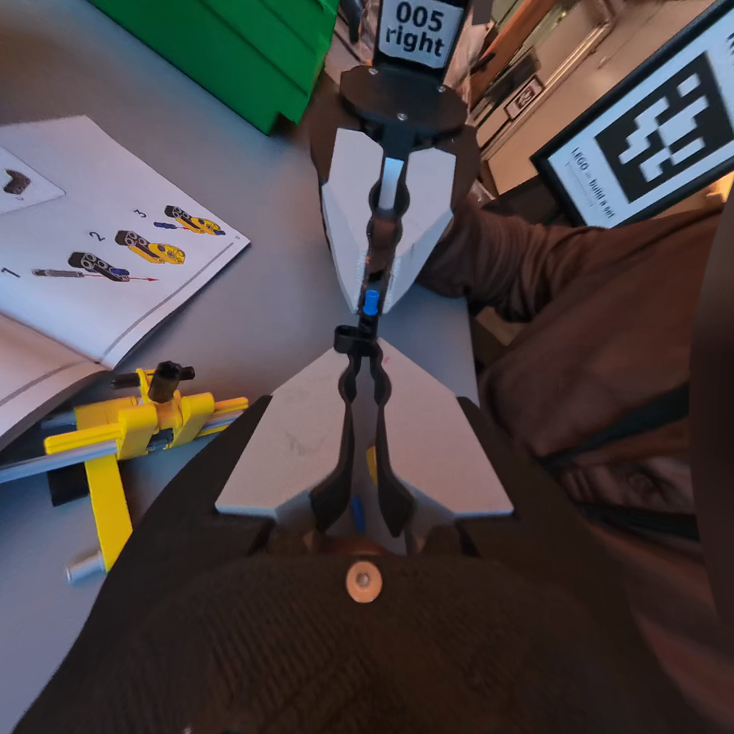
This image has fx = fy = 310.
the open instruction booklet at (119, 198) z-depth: 6 inches
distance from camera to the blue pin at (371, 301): 5 inches
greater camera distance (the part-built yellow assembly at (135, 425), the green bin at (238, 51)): the green bin
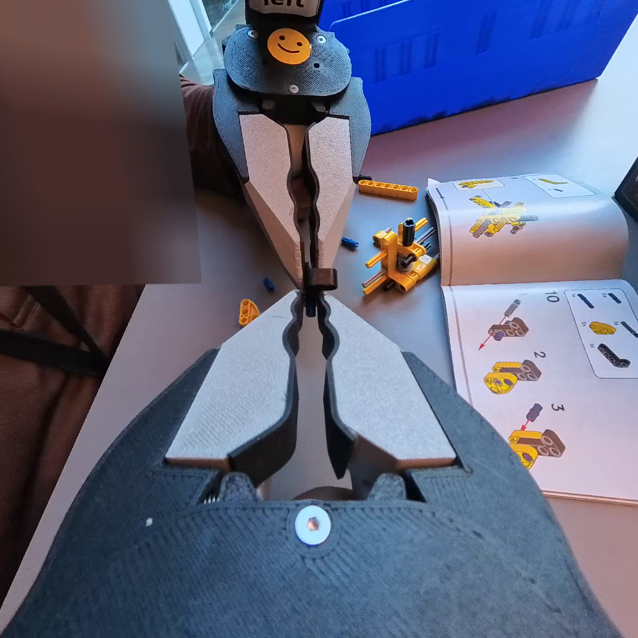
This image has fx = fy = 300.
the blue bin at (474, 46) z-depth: 11 inches
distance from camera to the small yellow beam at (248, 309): 8 inches
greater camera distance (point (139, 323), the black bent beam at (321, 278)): point (139, 323)
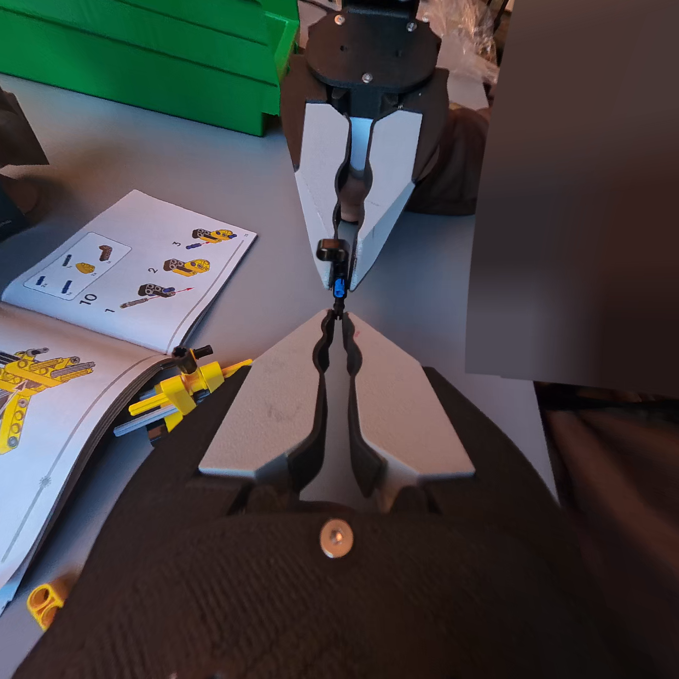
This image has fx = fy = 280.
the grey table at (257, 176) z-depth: 11 inches
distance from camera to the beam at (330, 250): 5 inches
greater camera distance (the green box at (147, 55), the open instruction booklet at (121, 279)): the green box
